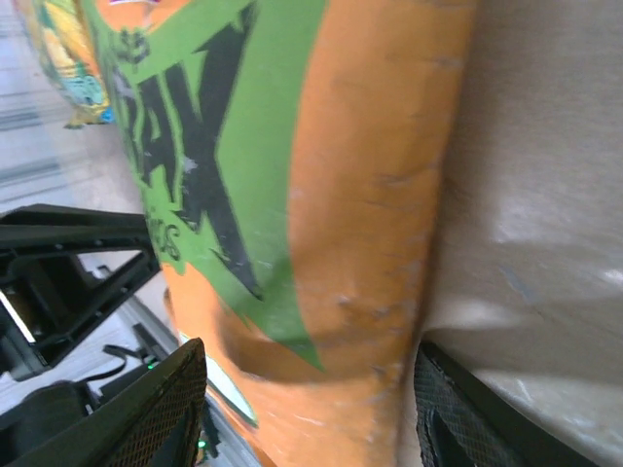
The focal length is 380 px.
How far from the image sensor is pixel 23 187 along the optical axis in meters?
0.56

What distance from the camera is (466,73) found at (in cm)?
6.3

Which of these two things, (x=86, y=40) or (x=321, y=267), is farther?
(x=86, y=40)

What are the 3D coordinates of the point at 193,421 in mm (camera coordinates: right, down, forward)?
(-28, 45, 90)

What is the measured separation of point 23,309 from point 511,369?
18.1 centimetres

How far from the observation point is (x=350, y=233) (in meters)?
0.07

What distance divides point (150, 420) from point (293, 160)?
5.3 cm

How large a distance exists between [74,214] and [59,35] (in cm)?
8.5

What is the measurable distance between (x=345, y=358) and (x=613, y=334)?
49mm

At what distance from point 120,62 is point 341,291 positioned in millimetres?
79

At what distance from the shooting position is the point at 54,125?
43.9 cm

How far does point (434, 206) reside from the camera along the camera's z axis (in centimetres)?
7.3

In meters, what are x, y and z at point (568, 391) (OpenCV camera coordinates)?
(0.047, 0.029, 0.069)

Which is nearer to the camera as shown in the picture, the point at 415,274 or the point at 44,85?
the point at 415,274

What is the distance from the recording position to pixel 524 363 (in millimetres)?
75

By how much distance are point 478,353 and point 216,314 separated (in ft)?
0.21

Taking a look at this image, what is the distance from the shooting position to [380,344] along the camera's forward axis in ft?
0.27

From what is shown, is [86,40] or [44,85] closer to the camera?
[86,40]

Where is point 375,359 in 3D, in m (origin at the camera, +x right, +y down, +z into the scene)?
(0.015, 0.028, 0.085)

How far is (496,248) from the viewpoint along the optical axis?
0.07 m

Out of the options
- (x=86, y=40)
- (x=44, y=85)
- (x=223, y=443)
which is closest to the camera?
(x=86, y=40)

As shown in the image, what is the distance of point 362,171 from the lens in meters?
0.06

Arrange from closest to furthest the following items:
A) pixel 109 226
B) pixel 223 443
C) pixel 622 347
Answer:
pixel 622 347 < pixel 109 226 < pixel 223 443
